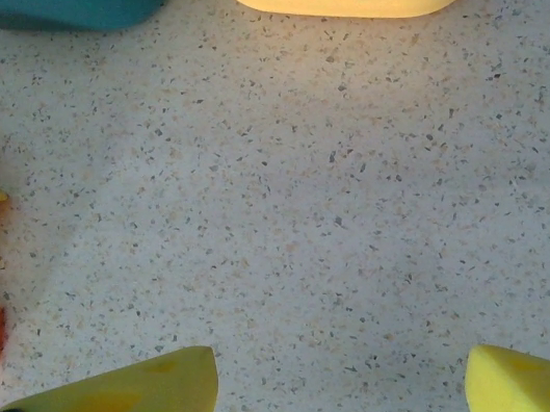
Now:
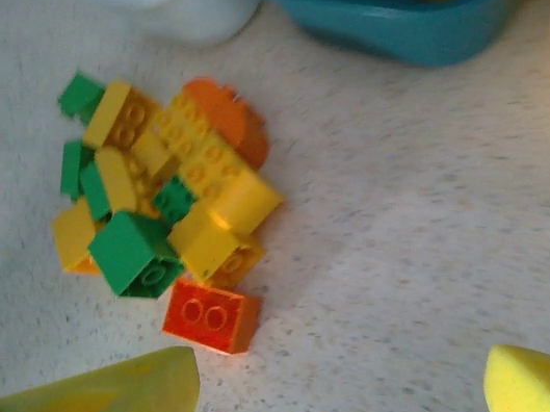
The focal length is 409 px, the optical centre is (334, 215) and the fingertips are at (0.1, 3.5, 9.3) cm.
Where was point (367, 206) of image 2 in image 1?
[89, 182]
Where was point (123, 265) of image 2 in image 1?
out of view
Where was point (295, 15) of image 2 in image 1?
out of view
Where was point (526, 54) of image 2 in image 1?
out of view
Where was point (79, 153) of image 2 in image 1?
out of view
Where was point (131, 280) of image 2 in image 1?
out of view
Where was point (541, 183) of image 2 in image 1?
[235, 115]
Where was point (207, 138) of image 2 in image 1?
out of view
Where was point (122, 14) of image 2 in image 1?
out of view
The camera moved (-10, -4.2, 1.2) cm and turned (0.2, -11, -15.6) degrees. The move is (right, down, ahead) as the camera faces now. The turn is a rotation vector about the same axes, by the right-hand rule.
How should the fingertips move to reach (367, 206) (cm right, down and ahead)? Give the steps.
Same point in image 1: (89, 182)
Lens distortion: small
Without the rotation = (89, 182) rotated by (-0.2, 11, 15.6) degrees = (201, 137)
Disparity in x = 201 - 367 = -166 px
Pixels from centre = 201 - 334 = -133 px
Depth = (focal length * move right - pixels from centre * move ahead) / disparity = (409 * (-10) - (-133) * 1.2) / (-166) = (-4090 - (-159.6)) / (-166) = -3930.4 / (-166) = 23.7 cm
Right of the camera = (x - centre x) * depth / focal length = (367 - 334) * 23.7 / 409 = 1.9 cm
Down from the camera = (y - centre y) * depth / focal length = (206 - 215) * 23.7 / 409 = -0.5 cm
From the fingertips = (right, down, depth) - fingertips = (1.9, -0.5, 23.7) - (0.1, 3.5, 9.3) = (1.8, -4.0, 14.4) cm
If I closed now, would that point be between the fingertips? no
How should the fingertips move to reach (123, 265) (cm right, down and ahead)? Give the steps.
Same point in image 1: out of view, so can't triangulate
Depth by eye: about 21.4 cm
Right of the camera: about -11.2 cm
Down from the camera: about 2.7 cm
From the fingertips = (right, down, depth) - fingertips = (-11.2, 2.7, 21.4) - (0.1, 3.5, 9.3) = (-11.3, -0.8, 12.1) cm
If I closed now, would that point be between the fingertips? no
